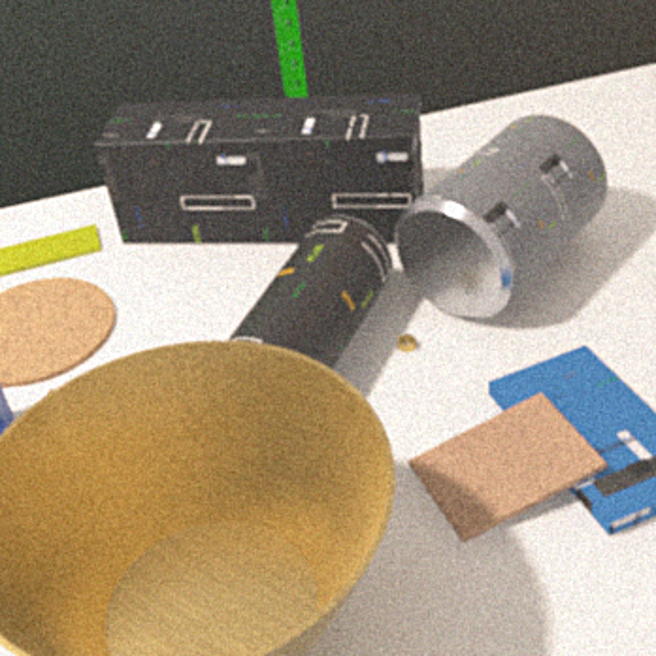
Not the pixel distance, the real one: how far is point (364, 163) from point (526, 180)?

10.0 centimeters

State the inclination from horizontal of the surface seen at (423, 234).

90°

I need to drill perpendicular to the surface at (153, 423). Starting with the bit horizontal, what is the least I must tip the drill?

24°

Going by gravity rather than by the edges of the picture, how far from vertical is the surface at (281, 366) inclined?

21°

